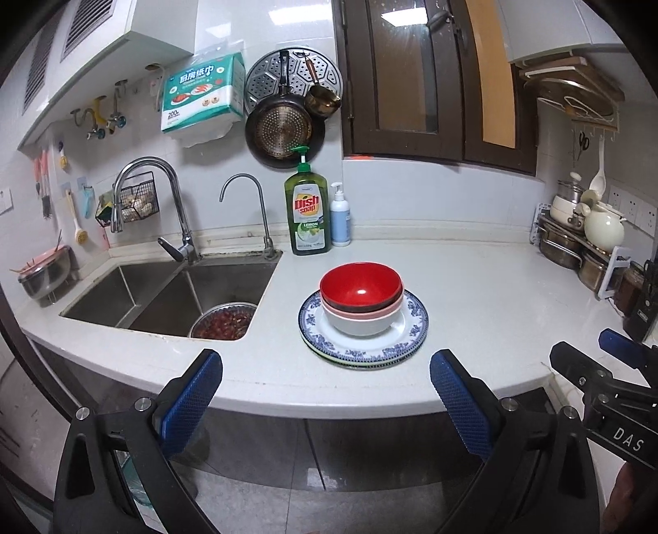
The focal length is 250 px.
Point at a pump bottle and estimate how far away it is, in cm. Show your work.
Pixel: (340, 216)
Edge pixels: (338, 182), (341, 246)
Apparent size = sqrt((341 - 338)^2 + (246 - 182)^2) = 64 px
True size: about 17.8 cm
Depth = focal length * true size / apparent size = 250 * 17.8 / 64 = 69.5 cm
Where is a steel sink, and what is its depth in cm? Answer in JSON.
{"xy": [164, 296], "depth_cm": 59.4}
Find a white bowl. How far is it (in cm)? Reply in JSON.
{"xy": [362, 327], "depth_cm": 33.3}
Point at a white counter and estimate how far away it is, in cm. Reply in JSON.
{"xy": [485, 304], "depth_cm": 43.1}
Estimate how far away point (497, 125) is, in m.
0.59
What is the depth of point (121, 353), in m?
0.35
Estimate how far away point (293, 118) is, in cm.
54.6
